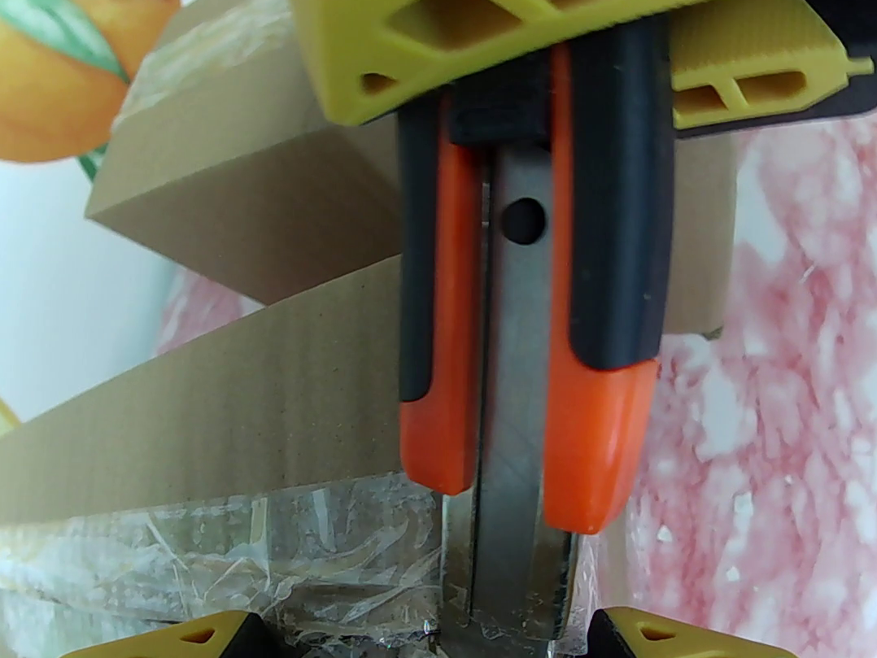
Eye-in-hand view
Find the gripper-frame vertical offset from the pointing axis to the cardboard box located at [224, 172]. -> up: 6.7 cm
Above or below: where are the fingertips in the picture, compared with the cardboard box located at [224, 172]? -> below
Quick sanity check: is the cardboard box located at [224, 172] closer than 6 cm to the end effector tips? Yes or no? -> no
